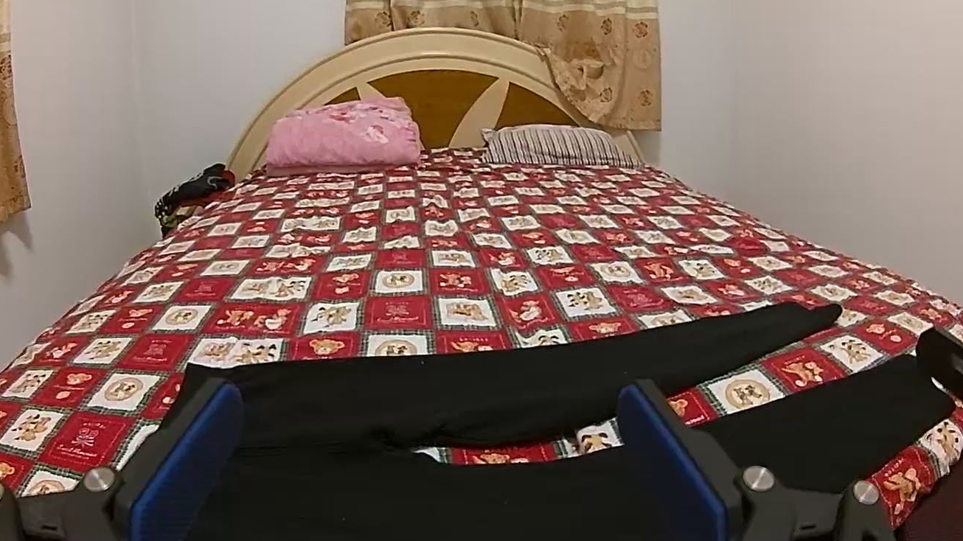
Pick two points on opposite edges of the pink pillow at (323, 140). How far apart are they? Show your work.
True size: about 56.3 cm
Edges: (267, 148), (417, 127)
Size in pixels = sqrt((417 - 267)^2 + (148 - 127)^2) = 151 px
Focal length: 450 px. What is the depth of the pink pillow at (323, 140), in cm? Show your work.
Depth = focal length * true size / size in pixels = 450 * 56.3 / 151 = 167.8 cm
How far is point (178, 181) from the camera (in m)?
1.970
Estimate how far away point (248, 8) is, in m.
1.732
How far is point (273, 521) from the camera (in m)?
0.285
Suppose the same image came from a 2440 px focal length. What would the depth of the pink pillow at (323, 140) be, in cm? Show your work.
Depth = focal length * true size / size in pixels = 2440 * 56.3 / 151 = 909.7 cm
